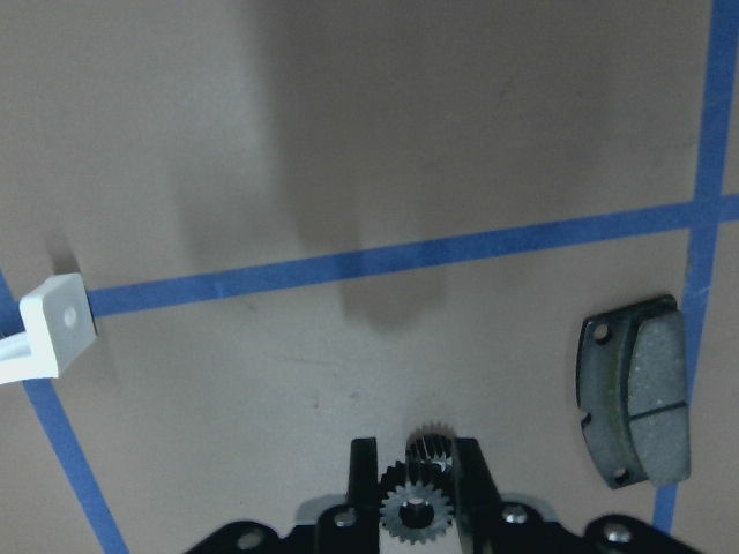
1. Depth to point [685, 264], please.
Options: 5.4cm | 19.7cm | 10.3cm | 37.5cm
19.7cm
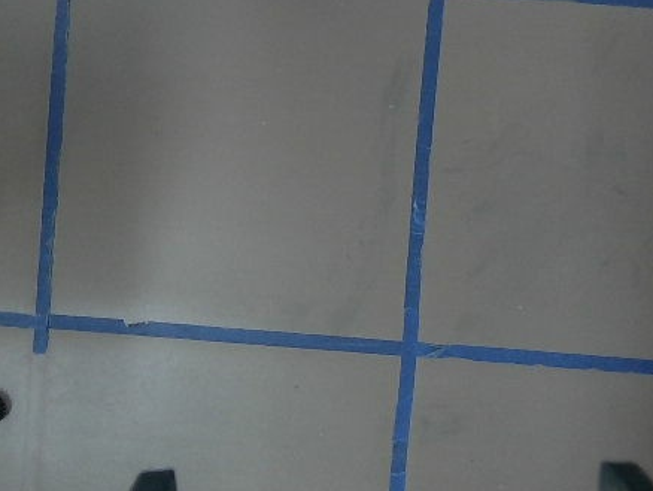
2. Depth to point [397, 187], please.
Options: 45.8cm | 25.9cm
45.8cm
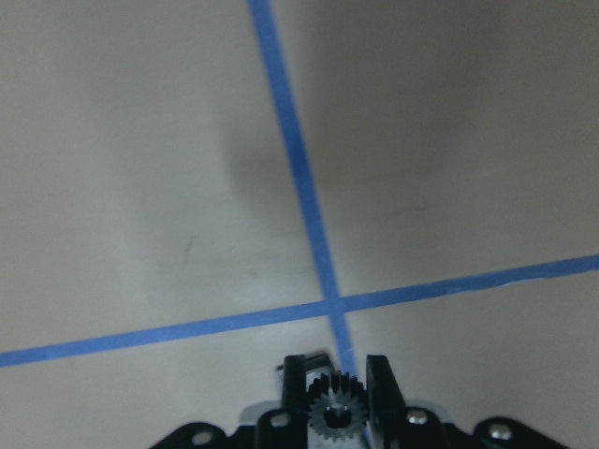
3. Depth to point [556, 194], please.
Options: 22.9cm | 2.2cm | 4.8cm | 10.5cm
22.9cm
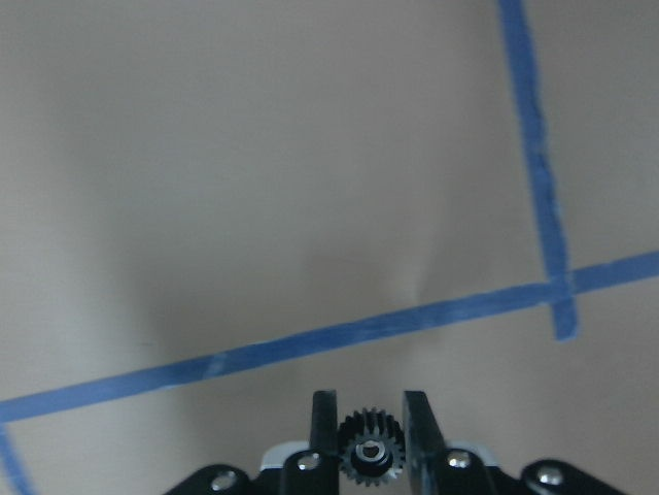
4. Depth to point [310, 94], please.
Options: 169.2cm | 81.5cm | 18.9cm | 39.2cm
18.9cm
